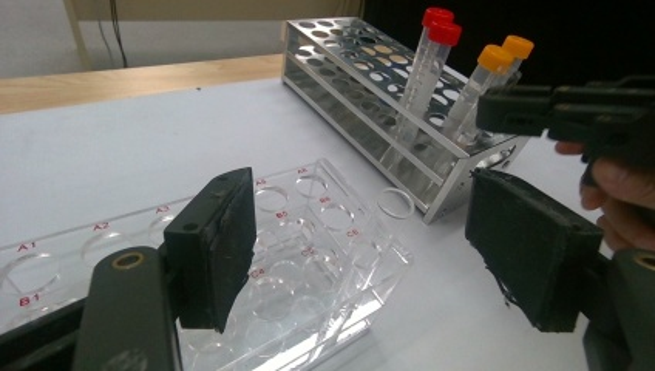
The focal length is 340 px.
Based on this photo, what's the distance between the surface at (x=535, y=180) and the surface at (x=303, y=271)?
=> 12.4 inches or so.
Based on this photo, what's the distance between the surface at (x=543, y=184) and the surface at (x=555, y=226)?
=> 13.1 inches or so.
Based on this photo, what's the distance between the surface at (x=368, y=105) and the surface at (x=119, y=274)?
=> 10.6 inches or so.
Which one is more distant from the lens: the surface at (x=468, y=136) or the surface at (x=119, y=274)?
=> That's the surface at (x=468, y=136).
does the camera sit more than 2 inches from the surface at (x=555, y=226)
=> yes
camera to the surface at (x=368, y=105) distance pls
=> Somewhere near 11.9 inches.
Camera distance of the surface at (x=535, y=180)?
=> Looks like 13.9 inches.
